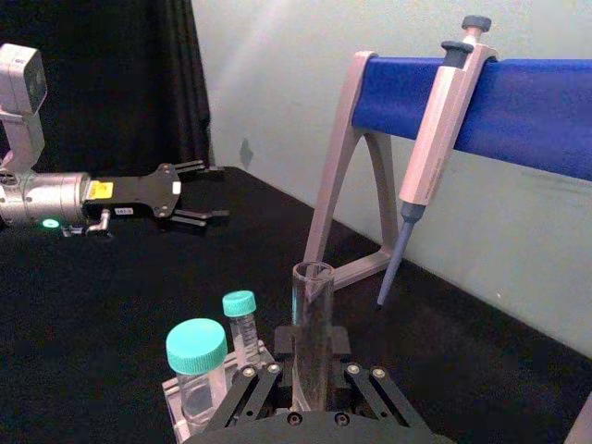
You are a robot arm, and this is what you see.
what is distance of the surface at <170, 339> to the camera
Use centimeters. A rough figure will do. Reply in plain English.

Measured from the camera, the surface at <170, 339> is 20cm away.

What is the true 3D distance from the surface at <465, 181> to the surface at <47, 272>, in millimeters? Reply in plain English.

The surface at <47, 272> lies at a distance from the surface at <465, 181> of about 544mm.

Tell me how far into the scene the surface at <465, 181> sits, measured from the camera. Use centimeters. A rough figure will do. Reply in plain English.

The surface at <465, 181> has a depth from the camera of 42cm.

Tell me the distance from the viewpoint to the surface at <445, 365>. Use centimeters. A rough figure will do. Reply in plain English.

The surface at <445, 365> sits 35cm from the camera.

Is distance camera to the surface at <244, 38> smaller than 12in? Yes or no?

No.

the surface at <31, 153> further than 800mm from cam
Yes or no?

No.

